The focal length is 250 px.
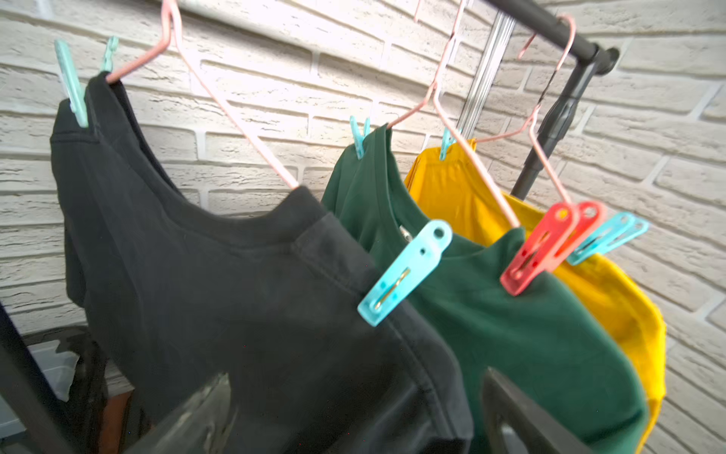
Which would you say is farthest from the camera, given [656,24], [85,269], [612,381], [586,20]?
[586,20]

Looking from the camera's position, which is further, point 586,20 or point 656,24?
point 586,20

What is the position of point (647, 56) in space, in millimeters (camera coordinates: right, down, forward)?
(461, -264, 404)

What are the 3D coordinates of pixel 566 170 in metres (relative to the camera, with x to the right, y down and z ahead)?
(0.416, -0.118, 0.504)

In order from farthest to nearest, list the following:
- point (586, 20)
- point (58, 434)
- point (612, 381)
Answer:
point (586, 20) → point (58, 434) → point (612, 381)

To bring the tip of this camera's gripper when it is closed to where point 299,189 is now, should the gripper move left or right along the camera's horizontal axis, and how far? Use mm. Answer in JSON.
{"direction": "left", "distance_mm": 29}

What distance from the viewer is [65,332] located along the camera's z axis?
1.340 feet

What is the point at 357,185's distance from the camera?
346 millimetres

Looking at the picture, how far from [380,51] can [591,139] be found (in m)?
0.42

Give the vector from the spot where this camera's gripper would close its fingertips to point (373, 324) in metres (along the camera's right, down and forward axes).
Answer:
(0.008, -0.008, 0.034)

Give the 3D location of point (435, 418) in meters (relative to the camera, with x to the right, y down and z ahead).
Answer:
(0.037, 0.082, 0.122)

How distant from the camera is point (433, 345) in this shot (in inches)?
4.81

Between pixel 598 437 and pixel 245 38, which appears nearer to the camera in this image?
pixel 598 437

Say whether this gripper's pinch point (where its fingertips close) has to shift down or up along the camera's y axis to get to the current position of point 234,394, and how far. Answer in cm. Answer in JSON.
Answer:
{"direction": "down", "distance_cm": 7.1}

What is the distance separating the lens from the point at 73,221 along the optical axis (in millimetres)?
253

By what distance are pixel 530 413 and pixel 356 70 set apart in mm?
518

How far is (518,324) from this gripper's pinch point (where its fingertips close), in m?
0.10

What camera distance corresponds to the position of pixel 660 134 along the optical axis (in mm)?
400

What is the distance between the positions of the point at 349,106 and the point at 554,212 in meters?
0.45

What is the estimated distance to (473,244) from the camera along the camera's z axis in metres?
0.19

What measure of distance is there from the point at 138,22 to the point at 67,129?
0.608ft

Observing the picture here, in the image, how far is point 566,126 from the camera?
0.35 m

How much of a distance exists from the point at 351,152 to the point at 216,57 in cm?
22.7

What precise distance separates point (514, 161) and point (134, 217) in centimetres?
67.5

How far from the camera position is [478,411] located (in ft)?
0.52

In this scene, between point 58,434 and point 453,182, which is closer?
point 58,434

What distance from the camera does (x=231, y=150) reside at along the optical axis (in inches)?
17.01
